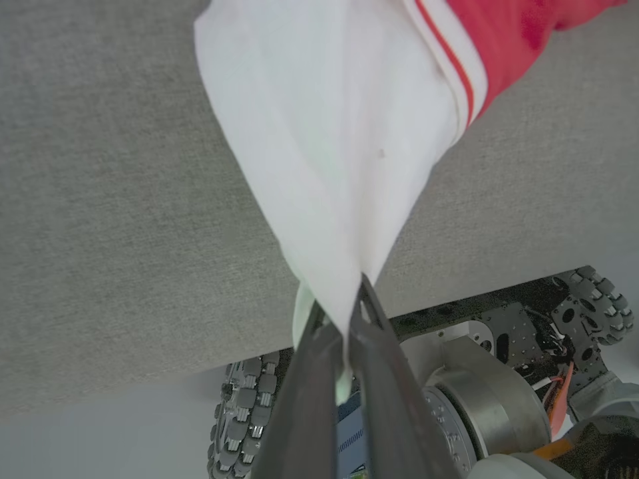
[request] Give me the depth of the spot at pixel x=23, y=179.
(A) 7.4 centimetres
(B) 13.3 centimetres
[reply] (B)
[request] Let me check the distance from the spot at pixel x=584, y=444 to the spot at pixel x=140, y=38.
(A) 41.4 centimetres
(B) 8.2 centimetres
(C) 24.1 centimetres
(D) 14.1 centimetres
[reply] (A)
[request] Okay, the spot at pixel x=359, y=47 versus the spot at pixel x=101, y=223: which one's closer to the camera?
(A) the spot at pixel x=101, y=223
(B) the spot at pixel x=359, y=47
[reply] (B)
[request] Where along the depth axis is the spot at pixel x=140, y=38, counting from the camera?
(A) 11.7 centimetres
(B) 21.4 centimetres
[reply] (A)
